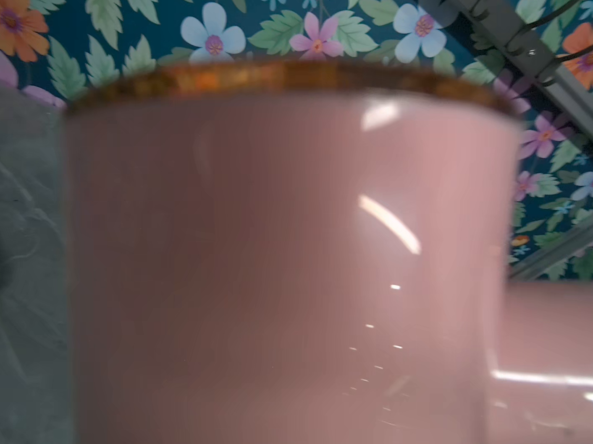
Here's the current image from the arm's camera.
Query: Estimate the distance from the camera to the point at <574, 72>. I need it in mm. Number only.
Result: 457
Query: Which is more close to camera, the point at <406, 9> or the point at <17, 414>?
Result: point at <17, 414>
Query: Give me the depth of the point at <170, 62>. I need it in mm. Number only.
Result: 412
Query: Estimate depth: the point at <84, 81>. I need it in mm. Number only.
Result: 411
Query: How far off is the point at <170, 62> from the point at <406, 9> in mm? Number only.
Result: 345
Query: How much distance lies between the point at <17, 64> and the point at <574, 72>, point to point in mm? Number only.
Result: 830
